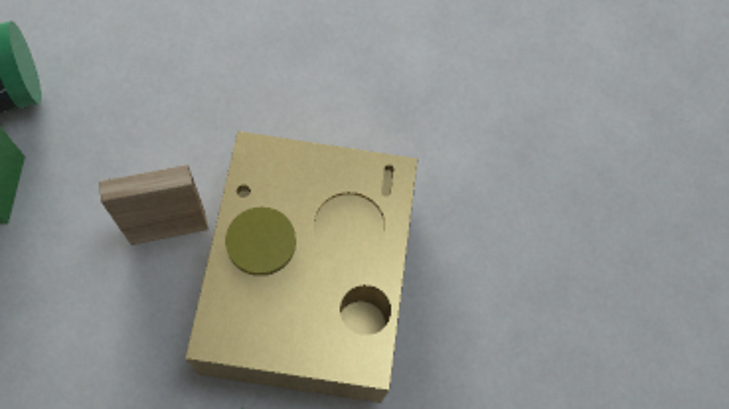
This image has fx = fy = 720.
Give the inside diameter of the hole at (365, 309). 3.6 centimetres
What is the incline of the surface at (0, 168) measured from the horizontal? 90°
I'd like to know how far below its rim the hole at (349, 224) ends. 0.5 centimetres
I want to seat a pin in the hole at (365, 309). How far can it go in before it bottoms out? 4.5 centimetres
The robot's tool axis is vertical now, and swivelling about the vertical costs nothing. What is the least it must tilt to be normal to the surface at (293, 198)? 0°
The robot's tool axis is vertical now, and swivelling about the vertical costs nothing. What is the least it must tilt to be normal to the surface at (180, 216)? 90°
